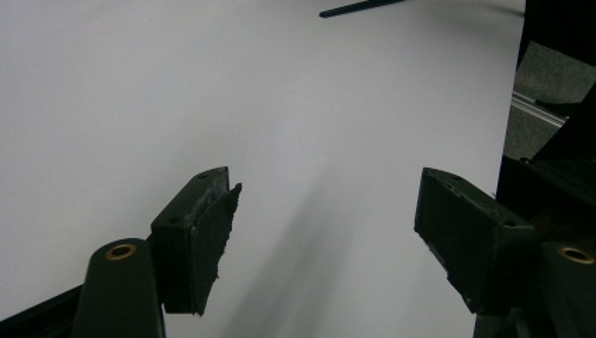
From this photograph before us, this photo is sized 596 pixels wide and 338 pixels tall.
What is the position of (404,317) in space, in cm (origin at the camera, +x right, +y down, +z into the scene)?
(5.7, 8.0, 16.4)

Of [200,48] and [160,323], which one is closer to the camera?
[160,323]

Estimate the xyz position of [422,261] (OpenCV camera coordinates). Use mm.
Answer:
(74, 55, 181)

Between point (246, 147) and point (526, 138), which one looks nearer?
point (246, 147)

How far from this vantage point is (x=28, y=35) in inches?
8.97

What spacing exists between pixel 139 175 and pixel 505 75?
31.9 centimetres

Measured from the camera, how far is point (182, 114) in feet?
0.692

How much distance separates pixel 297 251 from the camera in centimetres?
17.5

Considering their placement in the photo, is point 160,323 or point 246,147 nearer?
point 160,323

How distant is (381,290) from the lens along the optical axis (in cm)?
17.0

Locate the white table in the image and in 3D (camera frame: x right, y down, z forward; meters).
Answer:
(210,85), at (-0.066, -0.063, 0.227)

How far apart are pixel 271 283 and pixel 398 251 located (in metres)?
0.078

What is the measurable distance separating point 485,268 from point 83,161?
21.0cm

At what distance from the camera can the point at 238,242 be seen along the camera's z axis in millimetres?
173

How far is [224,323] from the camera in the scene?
5.99 inches

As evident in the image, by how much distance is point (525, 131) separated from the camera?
1.163 meters

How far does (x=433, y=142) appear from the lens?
229mm

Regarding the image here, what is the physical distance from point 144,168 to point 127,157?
0.014 meters
